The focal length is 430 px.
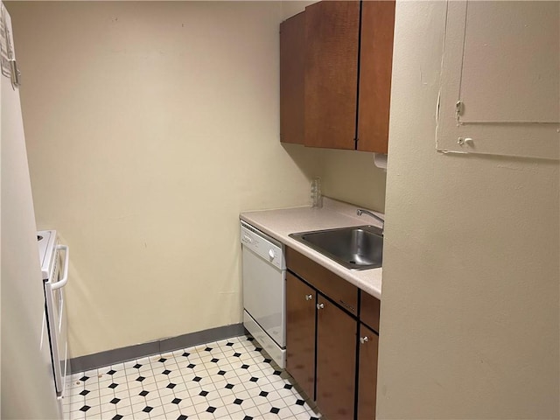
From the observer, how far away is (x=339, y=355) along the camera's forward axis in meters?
1.91

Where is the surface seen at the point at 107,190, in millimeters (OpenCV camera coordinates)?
(-1014, -116, 2535)

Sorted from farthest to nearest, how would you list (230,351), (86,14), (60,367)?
1. (230,351)
2. (86,14)
3. (60,367)

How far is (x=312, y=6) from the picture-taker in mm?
2293

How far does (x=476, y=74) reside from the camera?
870mm

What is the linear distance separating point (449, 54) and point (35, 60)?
2181 mm

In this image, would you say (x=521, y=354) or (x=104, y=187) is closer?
(x=521, y=354)

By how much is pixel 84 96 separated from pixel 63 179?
0.48 metres

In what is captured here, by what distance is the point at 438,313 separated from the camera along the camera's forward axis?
1.02m

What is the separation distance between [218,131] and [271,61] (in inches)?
22.6

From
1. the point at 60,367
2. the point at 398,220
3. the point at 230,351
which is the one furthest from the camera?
the point at 230,351

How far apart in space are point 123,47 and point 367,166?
155cm

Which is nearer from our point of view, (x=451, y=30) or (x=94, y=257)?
(x=451, y=30)

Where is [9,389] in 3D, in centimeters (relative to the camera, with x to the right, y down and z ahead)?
(-42, 28, 66)

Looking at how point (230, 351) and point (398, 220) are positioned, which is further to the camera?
point (230, 351)

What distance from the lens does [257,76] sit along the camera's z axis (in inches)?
109

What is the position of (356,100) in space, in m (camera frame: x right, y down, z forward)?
(0.37, -0.53, 2.10)

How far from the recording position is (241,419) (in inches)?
88.0

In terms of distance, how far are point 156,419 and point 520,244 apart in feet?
6.77

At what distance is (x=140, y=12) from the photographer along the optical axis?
242cm

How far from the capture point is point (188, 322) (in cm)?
291

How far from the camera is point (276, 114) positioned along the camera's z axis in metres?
2.87

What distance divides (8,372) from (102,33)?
216cm
